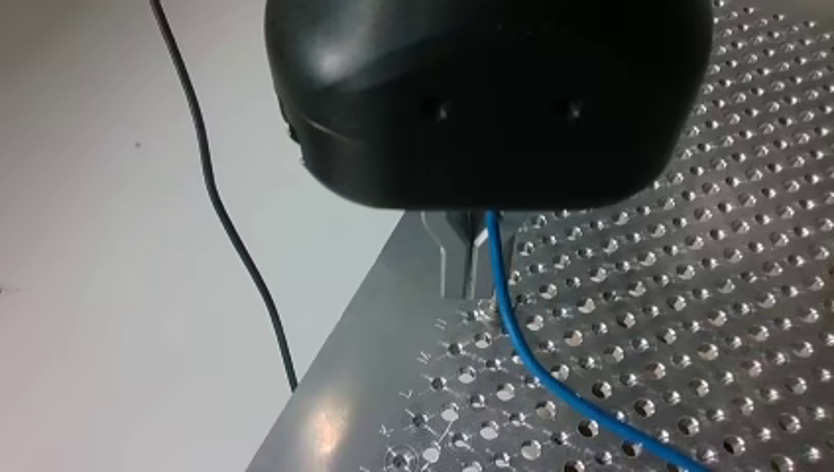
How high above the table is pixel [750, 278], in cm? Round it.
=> 0
